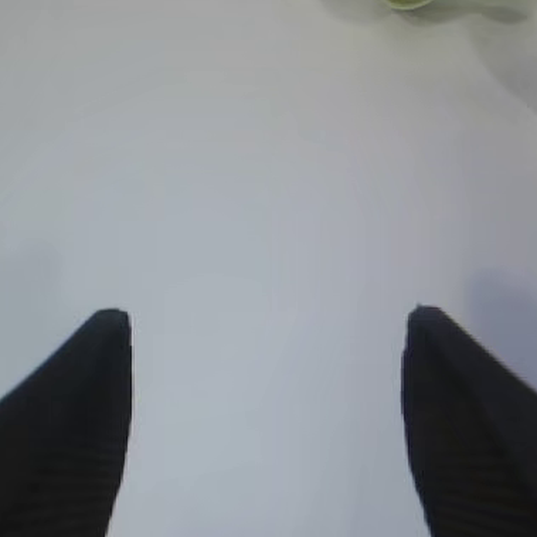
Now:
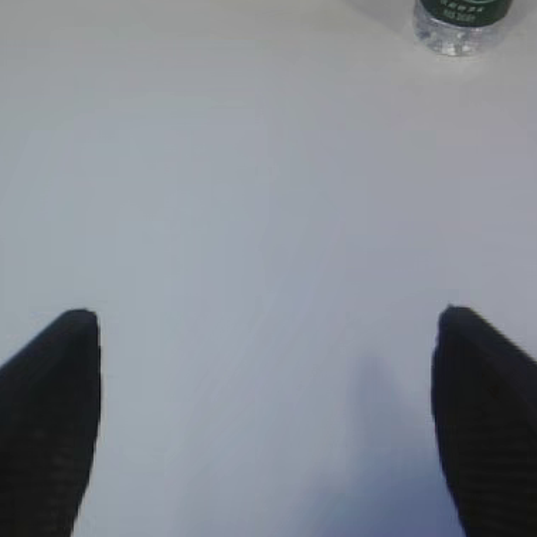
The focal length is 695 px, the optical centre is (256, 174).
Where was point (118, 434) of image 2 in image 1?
[250, 484]
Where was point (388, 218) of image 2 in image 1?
[502, 318]
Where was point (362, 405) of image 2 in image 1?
hidden
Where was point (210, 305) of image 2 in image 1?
[333, 380]
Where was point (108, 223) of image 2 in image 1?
[251, 287]
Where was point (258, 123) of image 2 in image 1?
[391, 202]
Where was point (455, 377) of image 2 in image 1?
on the gripper
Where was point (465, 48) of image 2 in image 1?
out of view
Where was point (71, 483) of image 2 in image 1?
on the gripper
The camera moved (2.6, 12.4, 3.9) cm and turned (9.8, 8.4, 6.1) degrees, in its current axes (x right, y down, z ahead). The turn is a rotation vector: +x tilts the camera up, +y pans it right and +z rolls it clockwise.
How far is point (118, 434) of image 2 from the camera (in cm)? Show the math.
Same point in image 1: (250, 484)
Lens distortion: small
Corrected for the turn = (250, 484) rotated by (-9.8, -8.4, -6.1) degrees = (185, 648)
Shift in y = 648 - 434 = 214 px
Pixels from centre = 648 - 174 = 474 px
Depth = (focal length × move down - pixels from centre × move ahead) / shift = (695 × 12.4 - 474 × 3.9) / 214 = (8618 - 1848.6) / 214 = 6769.4 / 214 = 31.6 cm
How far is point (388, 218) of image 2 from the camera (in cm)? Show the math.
Same point in image 1: (502, 318)
Lens distortion: small
Corrected for the turn = (502, 318) rotated by (-9.8, -8.4, -6.1) degrees = (421, 416)
Shift in y = 416 - 218 = 198 px
Pixels from centre = 416 - 174 = 242 px
Depth = (focal length × move down - pixels from centre × move ahead) / shift = (695 × 12.4 - 242 × 3.9) / 198 = (8618 - 943.8) / 198 = 7674.2 / 198 = 38.8 cm
